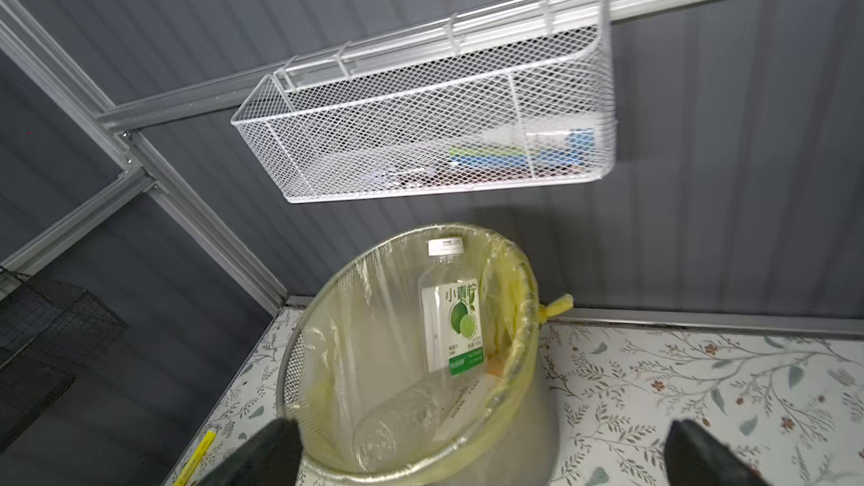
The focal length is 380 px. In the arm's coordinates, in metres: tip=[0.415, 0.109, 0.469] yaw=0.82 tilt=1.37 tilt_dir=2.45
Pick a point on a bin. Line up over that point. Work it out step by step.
Bin: at (355, 353)
Going straight down, the gripper lands: below the image
Error right in the image ≈ -0.229 m
Error up in the image ≈ 0.212 m
Image right, in the arm's axes = (cos(yaw), sin(yaw)) = (cos(0.82), sin(0.82)) = (0.682, 0.731)
Image up, in the arm's axes = (-sin(yaw), cos(yaw)) = (-0.731, 0.682)
Move = error right · image right + error up · image up = -0.229 · (0.682, 0.731) + 0.212 · (-0.731, 0.682) = (-0.311, -0.023) m
Goal = tip + move = (0.415, 0.109) + (-0.311, -0.023) = (0.104, 0.086) m
Length of the move = √((-0.311)² + (-0.023)²) = 0.312 m
Already lined up (within 0.02 m)? 0.312 ≥ 0.02, so no
